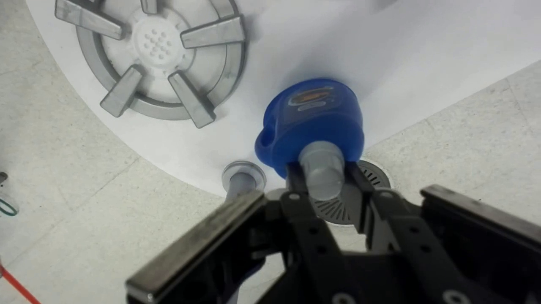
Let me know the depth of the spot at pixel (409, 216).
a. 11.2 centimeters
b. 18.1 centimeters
a.
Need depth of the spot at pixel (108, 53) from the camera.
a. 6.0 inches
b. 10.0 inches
b.
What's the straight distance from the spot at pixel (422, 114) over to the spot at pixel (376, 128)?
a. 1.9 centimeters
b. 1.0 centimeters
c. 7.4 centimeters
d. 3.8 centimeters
d.
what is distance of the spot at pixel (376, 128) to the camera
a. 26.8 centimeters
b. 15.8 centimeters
a.
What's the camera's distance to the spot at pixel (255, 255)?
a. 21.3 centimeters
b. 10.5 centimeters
b.
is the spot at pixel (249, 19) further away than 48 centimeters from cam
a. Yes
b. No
b.
